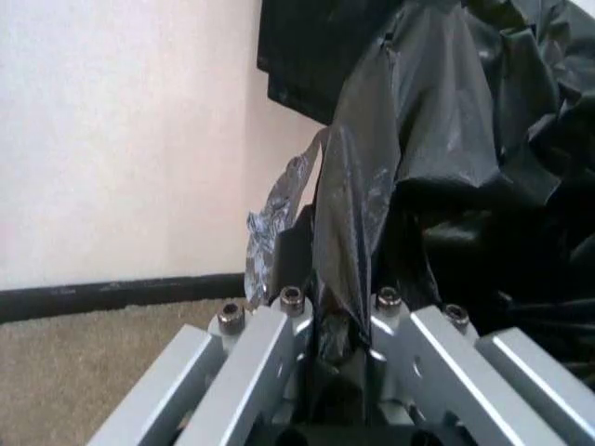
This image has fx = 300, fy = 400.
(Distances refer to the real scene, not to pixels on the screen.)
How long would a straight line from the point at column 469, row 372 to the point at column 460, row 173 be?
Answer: Roughly 5.2 centimetres.
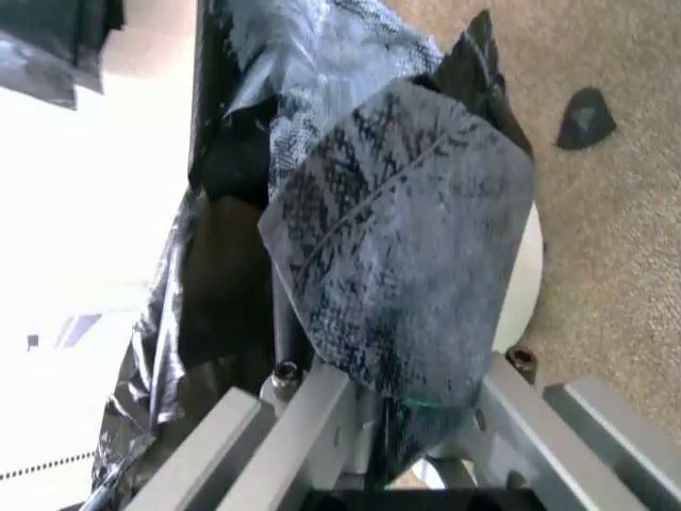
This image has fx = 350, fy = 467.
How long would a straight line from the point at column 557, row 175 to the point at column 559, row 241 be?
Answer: Roughly 4.9 centimetres.
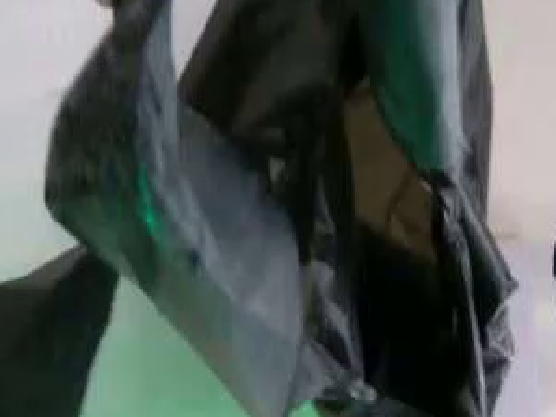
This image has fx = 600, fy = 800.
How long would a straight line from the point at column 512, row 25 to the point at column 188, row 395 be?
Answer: Roughly 66.4 centimetres.
